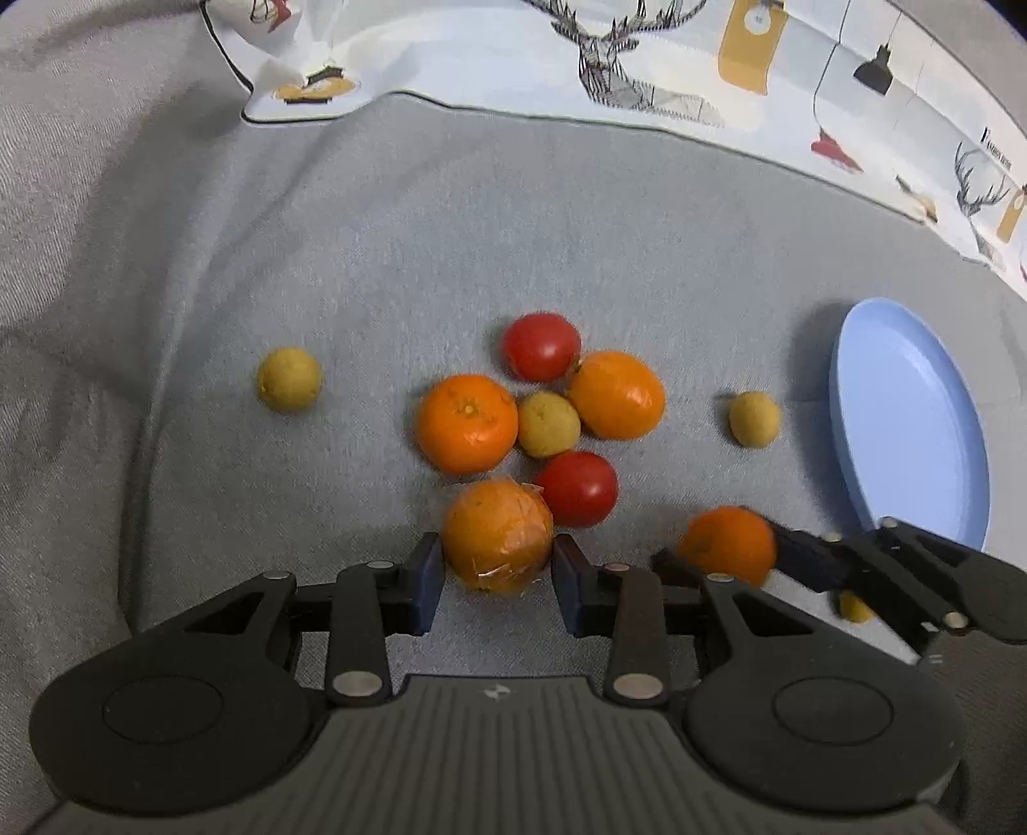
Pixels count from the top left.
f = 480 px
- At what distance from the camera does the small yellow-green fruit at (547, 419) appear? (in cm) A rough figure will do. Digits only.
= 19
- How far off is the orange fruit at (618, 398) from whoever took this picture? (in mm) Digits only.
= 186
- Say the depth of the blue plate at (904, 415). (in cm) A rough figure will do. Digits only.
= 24
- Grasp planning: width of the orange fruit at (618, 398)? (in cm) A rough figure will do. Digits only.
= 4
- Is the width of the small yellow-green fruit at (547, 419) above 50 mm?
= nope
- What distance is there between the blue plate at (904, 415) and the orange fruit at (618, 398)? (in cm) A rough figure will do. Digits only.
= 24
